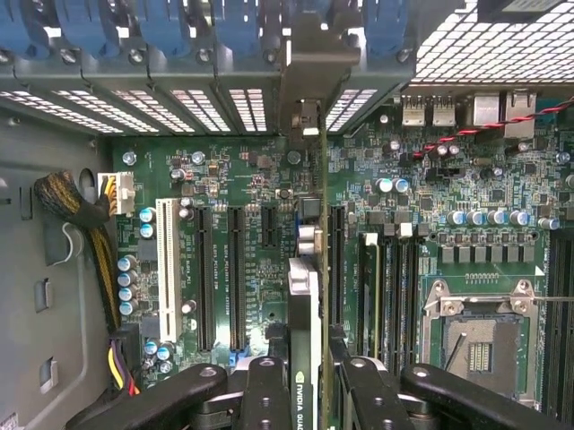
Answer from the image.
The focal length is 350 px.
(1) What depth does the camera see the motherboard at x=234, y=179 at? Answer in a sentence.
Solution: The image puts the motherboard at x=234, y=179 at a depth of 21.8 centimeters.
(2) What depth does the camera see the spot at x=291, y=116 at? Answer in a sentence.
Solution: The image puts the spot at x=291, y=116 at a depth of 15.0 centimeters.
(3) What depth does the camera see the spot at x=262, y=351 at? Answer in a sentence.
Solution: The image puts the spot at x=262, y=351 at a depth of 22.5 centimeters.
(4) What depth does the camera see the spot at x=568, y=227 at? Answer in a sentence.
Solution: The image puts the spot at x=568, y=227 at a depth of 22.2 centimeters.
(5) What depth does the camera see the spot at x=550, y=197 at? Answer in a sentence.
Solution: The image puts the spot at x=550, y=197 at a depth of 22.4 centimeters.
(6) What depth does the camera see the spot at x=340, y=169 at? Answer in a sentence.
Solution: The image puts the spot at x=340, y=169 at a depth of 22.0 centimeters.
(7) Give me the range from the camera to the spot at x=360, y=78. Answer in a sentence.
Solution: The spot at x=360, y=78 is at a depth of 11.1 centimeters.
